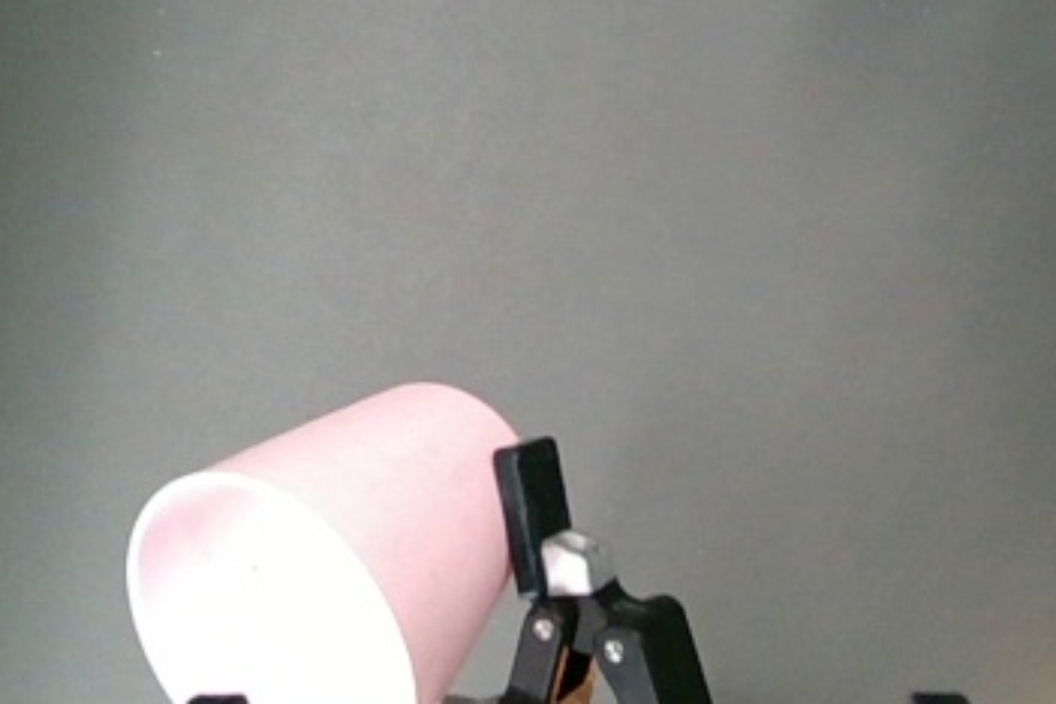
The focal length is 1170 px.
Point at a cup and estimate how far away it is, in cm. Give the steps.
Location: (335, 582)
Opposite edges: (179, 482), (472, 649)
Apparent size = √((472 - 179)² + (649 - 482)²) = 337 px
True size ≈ 7.6 cm
Distance from the camera = focal length · true size / apparent size = 1170 · 7.6 / 337 = 26.4 cm
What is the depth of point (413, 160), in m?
0.64
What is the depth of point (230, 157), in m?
0.65
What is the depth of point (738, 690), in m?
0.81
